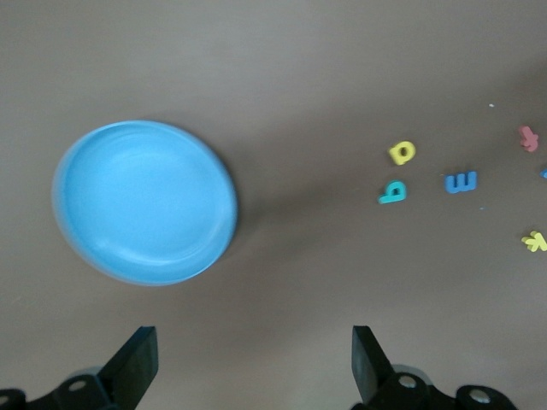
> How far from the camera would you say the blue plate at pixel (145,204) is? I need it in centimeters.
39.4 centimetres
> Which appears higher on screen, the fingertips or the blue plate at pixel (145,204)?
the blue plate at pixel (145,204)
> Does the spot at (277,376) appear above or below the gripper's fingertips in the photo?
below
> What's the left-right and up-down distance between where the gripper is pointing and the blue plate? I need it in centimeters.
left by 14.6 centimetres, then up by 4.7 centimetres
